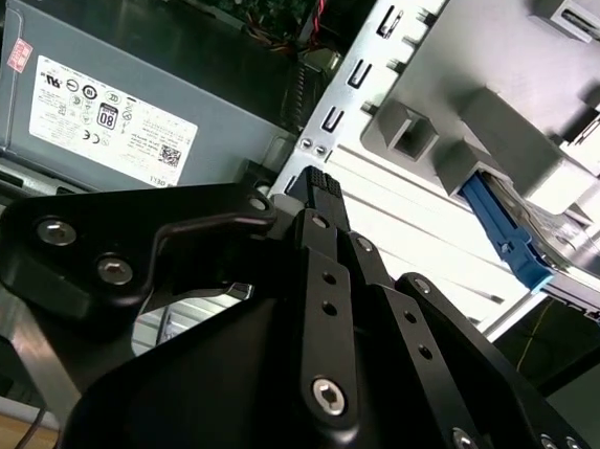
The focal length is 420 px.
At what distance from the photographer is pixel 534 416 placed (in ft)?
0.279

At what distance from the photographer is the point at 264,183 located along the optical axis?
203mm

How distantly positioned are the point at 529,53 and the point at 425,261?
0.215 metres

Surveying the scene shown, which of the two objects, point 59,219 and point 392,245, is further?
point 392,245

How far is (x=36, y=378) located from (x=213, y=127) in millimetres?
149

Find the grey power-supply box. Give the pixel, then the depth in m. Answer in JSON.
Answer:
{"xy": [112, 109], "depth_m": 0.196}

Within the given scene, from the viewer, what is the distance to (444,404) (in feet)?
0.239

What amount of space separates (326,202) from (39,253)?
0.093 meters

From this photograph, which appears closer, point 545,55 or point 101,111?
point 101,111

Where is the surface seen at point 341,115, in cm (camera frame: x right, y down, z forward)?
(1.8, -4.7, 17.9)

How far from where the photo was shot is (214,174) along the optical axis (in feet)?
0.700

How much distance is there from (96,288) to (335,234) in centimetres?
7.2

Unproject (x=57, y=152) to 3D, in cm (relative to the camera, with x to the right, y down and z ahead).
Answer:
(-12.5, -3.7, 20.9)

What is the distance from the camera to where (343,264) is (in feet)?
0.397

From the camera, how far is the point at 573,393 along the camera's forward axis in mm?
1779

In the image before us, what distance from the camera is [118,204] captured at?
8.7 cm

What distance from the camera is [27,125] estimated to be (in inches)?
7.92
